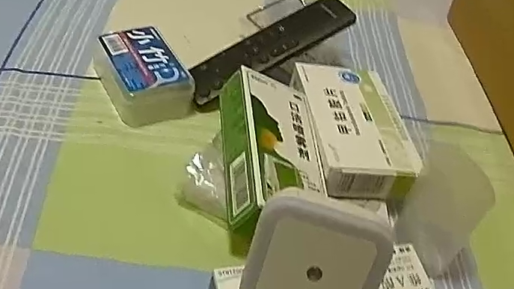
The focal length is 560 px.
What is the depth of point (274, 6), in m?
0.47
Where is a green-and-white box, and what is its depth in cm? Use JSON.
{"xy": [268, 139], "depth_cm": 33.2}
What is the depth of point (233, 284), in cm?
28.8
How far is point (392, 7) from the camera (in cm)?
57.1
